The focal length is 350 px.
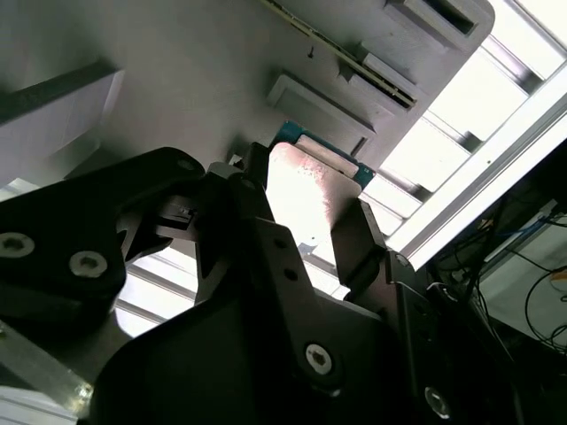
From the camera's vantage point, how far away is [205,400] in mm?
58

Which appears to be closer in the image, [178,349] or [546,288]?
[178,349]

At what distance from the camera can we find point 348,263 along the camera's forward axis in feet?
0.465

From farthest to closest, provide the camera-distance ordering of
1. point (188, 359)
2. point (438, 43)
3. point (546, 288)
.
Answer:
point (546, 288)
point (438, 43)
point (188, 359)

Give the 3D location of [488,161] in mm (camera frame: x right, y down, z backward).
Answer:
(121, -28, -204)

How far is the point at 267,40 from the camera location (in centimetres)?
16.6

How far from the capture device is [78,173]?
205 mm

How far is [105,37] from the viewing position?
0.166 meters

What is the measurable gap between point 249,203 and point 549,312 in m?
1.571

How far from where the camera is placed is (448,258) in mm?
1218

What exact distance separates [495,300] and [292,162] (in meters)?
1.377

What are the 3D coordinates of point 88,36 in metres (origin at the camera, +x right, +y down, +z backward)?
(-0.093, -0.083, -0.166)

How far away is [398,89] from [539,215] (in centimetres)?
98.6

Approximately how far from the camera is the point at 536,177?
1083mm

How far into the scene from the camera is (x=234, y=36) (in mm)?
165

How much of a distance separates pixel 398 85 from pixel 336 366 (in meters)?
0.128

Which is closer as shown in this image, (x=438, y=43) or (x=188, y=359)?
(x=188, y=359)

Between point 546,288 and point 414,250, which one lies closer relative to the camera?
point 414,250

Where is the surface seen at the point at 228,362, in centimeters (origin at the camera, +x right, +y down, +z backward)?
(-1.0, 2.9, -6.6)

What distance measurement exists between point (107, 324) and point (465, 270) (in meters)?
1.384

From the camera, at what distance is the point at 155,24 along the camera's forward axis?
16.3cm

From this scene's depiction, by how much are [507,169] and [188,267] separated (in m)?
0.217

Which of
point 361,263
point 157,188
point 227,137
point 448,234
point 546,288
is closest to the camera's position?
point 157,188
